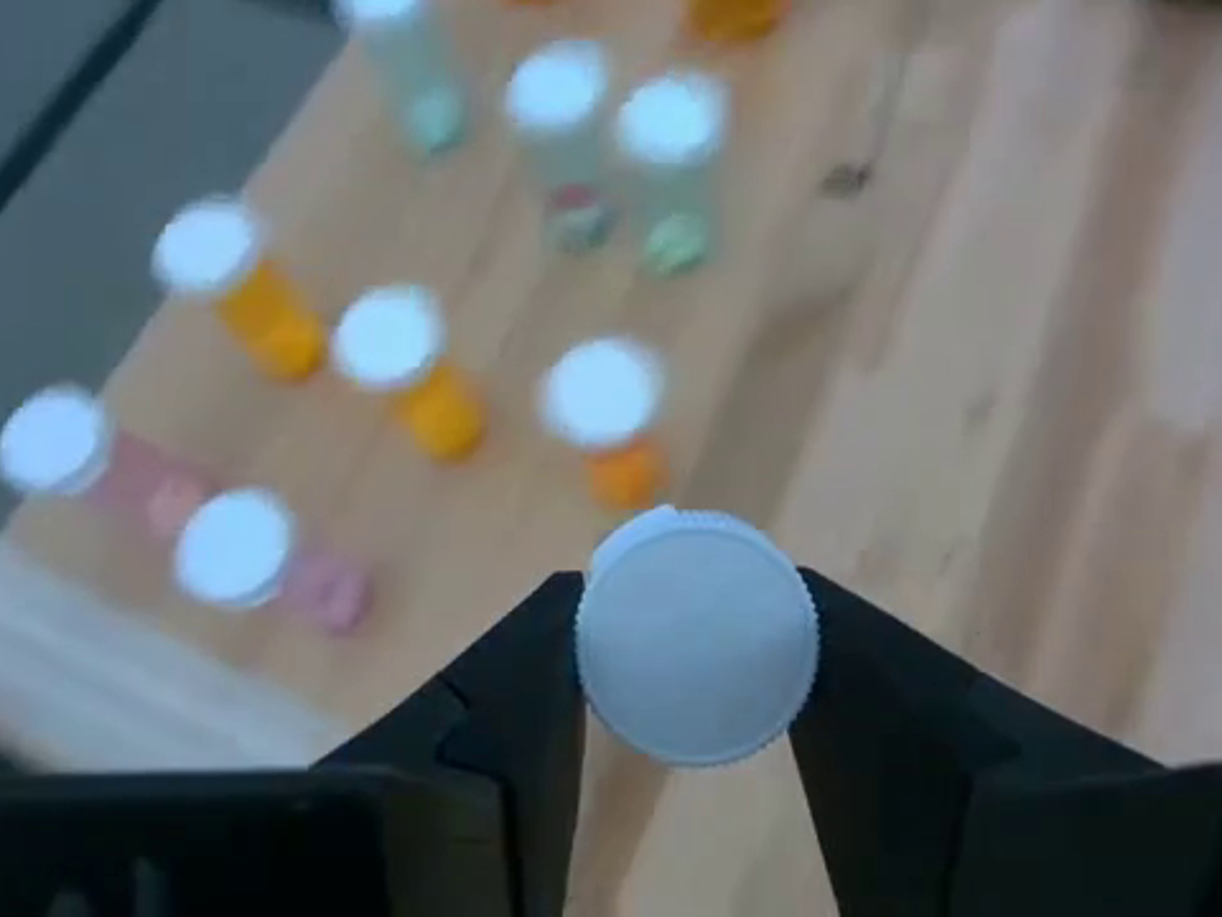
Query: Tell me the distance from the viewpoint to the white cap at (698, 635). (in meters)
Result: Depth: 0.088 meters.
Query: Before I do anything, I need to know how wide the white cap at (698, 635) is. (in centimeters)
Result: Around 2.6 centimeters across.
